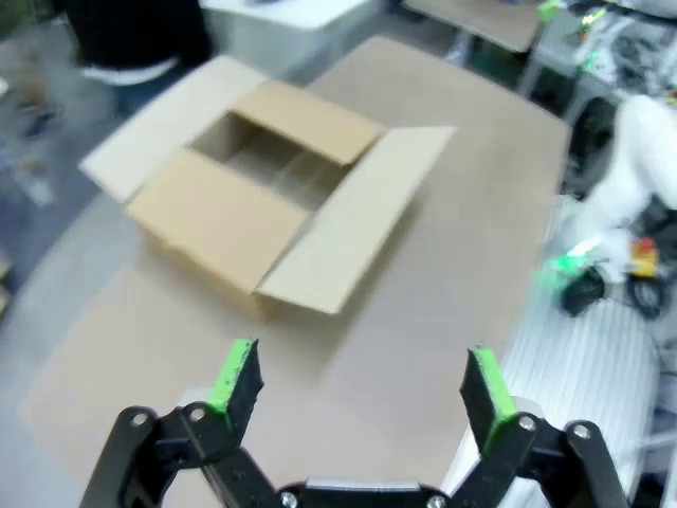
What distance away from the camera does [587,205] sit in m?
0.723

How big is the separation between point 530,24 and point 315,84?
133.7cm

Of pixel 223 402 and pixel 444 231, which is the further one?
pixel 444 231

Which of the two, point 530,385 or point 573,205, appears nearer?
point 530,385

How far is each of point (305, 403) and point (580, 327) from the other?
631mm

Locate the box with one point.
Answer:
(266,191)

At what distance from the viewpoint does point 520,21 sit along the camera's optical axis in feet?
4.648

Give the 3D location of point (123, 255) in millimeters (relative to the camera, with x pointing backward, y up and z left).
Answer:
(-1528, 18, 959)

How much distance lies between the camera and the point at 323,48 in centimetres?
218.4

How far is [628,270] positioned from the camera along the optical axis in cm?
75.2

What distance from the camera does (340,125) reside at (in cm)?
58.9

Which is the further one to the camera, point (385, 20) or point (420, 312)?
point (385, 20)

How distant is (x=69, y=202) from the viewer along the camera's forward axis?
164.2 cm

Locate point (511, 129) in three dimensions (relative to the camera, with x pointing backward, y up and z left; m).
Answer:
(-0.792, 0.301, -0.400)

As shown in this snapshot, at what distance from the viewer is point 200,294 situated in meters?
0.557

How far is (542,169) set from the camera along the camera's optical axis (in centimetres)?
74.1

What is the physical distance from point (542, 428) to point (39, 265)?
204.4 cm

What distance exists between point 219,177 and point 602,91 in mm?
1634
